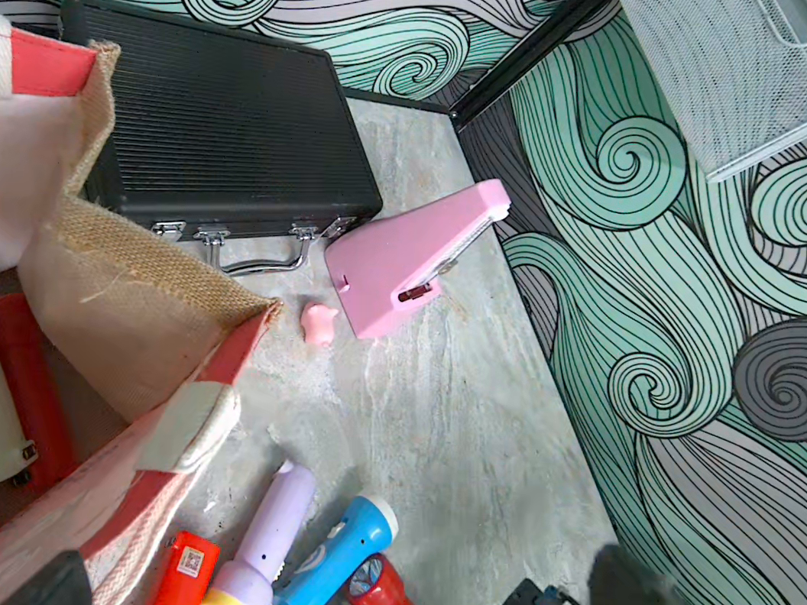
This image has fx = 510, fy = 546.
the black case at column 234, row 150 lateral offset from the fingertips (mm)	100 to the left
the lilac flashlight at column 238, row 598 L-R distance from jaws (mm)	73 to the left
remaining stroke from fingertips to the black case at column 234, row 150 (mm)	424
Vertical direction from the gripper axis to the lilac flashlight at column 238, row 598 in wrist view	down
